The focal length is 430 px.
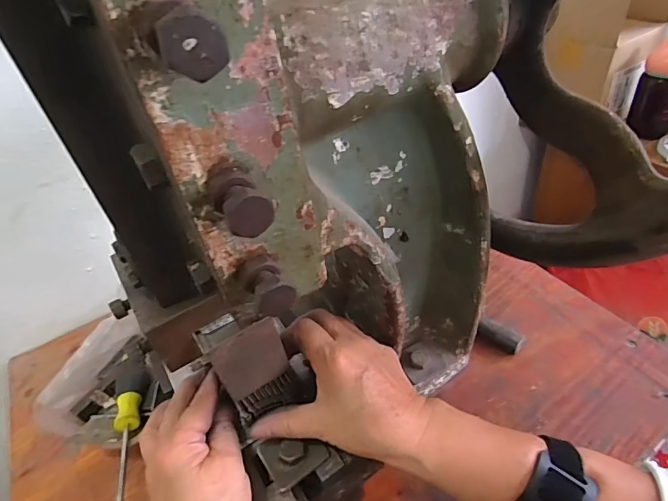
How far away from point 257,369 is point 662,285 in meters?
0.662

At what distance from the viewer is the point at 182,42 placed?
0.116 meters

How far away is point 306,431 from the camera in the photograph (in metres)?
0.292

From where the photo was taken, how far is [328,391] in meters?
0.285

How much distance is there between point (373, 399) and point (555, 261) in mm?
199

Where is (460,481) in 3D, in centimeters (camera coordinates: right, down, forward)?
(7.7, 14.1, 25.8)

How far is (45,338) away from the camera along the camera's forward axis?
59.4 cm

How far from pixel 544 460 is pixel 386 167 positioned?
22.1cm

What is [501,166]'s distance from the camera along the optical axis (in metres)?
1.035

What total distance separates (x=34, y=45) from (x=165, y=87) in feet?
0.212

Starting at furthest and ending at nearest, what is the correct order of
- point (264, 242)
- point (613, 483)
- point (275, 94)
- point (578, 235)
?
point (578, 235), point (613, 483), point (264, 242), point (275, 94)

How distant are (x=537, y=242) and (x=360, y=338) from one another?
182 millimetres

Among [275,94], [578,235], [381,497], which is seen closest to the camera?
[275,94]

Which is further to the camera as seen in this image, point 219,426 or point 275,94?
point 219,426

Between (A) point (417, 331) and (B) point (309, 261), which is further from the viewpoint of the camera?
(A) point (417, 331)

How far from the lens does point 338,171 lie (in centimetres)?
29.9

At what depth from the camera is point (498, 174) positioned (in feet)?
3.442

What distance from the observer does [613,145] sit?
10.70 inches

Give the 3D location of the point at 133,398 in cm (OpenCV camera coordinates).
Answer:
(-19.2, 14.3, 43.2)

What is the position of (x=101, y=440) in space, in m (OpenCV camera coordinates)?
(-0.212, 0.176, 0.413)

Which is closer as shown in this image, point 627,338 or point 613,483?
point 613,483

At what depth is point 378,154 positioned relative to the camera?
12.32 inches

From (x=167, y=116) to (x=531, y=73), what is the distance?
0.268m
